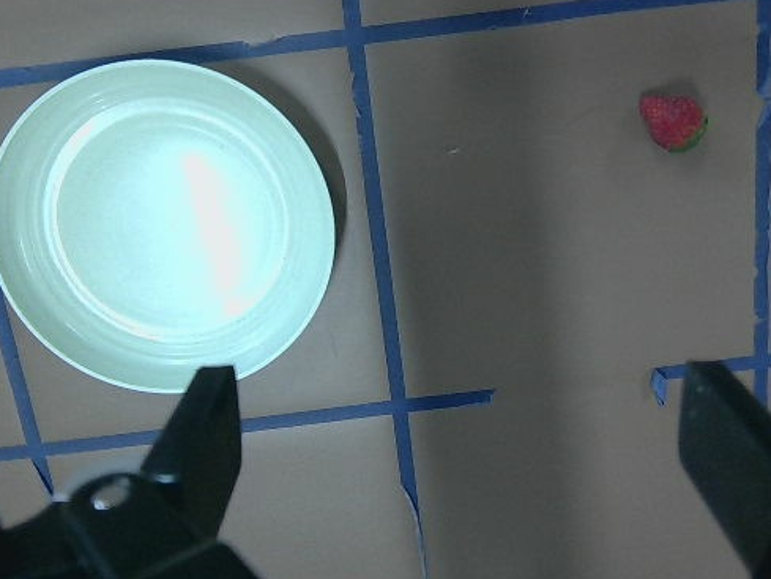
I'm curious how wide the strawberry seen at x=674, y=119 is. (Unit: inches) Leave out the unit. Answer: 1.3
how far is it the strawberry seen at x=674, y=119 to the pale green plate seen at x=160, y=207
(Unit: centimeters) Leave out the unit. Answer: 30.2
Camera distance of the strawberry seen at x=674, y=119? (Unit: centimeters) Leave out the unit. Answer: 41.5
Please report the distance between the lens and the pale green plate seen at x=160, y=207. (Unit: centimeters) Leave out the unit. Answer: 43.8
